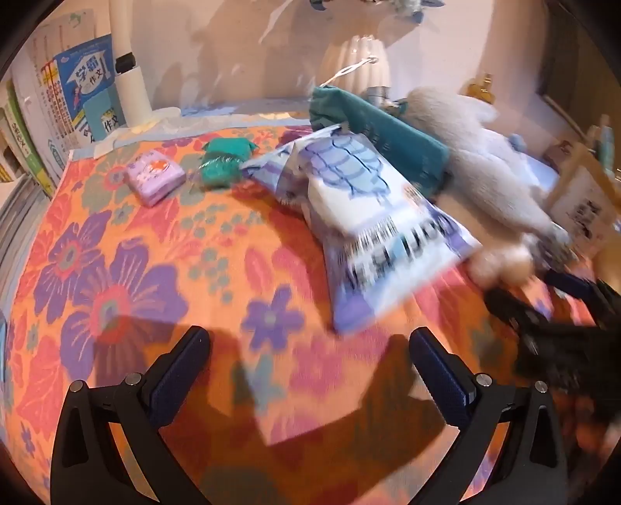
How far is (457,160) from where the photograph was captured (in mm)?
120

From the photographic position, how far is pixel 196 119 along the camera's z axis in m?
0.24

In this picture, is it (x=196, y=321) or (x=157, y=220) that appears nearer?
(x=196, y=321)

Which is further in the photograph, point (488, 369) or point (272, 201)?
point (272, 201)

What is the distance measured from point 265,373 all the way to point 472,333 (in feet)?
0.42

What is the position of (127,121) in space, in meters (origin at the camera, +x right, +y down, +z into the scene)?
(-0.294, -0.223, 0.251)

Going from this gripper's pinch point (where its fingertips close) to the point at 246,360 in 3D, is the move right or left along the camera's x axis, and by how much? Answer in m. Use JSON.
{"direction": "left", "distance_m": 0.031}

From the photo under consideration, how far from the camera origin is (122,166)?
186 millimetres

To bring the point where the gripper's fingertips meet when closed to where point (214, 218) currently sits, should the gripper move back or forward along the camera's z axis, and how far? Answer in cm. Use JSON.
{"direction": "forward", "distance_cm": 2.7}

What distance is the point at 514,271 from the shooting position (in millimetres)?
114

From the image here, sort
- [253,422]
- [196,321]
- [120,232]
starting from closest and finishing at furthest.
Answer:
1. [253,422]
2. [196,321]
3. [120,232]

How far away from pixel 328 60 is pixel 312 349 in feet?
0.92

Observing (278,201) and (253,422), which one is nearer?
(253,422)

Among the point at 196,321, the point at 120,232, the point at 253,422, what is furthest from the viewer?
the point at 120,232

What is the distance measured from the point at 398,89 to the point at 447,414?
1.504 ft

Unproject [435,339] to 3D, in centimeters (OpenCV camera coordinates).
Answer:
(5.7, 3.6, 9.3)

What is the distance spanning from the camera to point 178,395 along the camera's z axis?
7.2cm

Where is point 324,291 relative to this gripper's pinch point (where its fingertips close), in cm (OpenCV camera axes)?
(0.9, -1.7, 0.3)

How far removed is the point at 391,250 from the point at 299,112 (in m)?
0.26

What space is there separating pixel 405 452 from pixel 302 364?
2.95 inches

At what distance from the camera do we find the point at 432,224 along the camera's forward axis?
0.11 meters

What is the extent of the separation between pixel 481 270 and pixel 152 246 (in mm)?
226

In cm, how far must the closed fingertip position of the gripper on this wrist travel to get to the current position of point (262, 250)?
5.2

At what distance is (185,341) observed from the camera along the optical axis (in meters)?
0.09

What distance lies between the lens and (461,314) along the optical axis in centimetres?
12.9

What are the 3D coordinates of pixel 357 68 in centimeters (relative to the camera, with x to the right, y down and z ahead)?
(5.1, -20.3, 18.8)

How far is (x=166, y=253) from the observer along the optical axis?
0.14 m
